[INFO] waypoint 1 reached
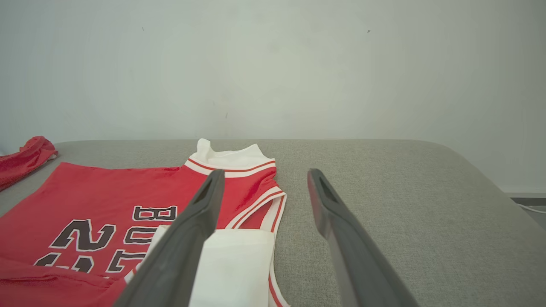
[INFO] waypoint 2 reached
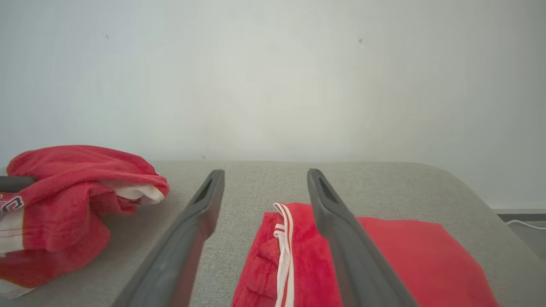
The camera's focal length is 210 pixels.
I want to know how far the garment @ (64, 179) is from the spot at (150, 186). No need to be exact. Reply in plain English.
About 4 in apart.
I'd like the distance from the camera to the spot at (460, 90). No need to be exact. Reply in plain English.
Roughly 18 in from the viewpoint.
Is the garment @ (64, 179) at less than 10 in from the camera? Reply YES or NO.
YES.
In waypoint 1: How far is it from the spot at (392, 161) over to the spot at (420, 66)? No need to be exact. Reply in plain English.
The distance is about 12 in.
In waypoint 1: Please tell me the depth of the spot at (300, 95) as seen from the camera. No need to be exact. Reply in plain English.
Roughly 23 in.
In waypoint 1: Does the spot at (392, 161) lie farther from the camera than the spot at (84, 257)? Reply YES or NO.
YES.
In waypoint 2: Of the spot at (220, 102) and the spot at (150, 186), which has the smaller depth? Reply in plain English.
Going with the spot at (150, 186).
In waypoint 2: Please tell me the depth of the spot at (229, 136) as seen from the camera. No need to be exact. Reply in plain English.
The spot at (229, 136) sits about 23 in away.
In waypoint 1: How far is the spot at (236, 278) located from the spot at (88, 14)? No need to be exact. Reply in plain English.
approx 29 in
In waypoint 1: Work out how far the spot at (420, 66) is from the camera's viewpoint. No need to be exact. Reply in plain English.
20 in from the camera.
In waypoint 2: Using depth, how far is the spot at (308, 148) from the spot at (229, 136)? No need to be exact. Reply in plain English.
Roughly 9 in in a straight line.
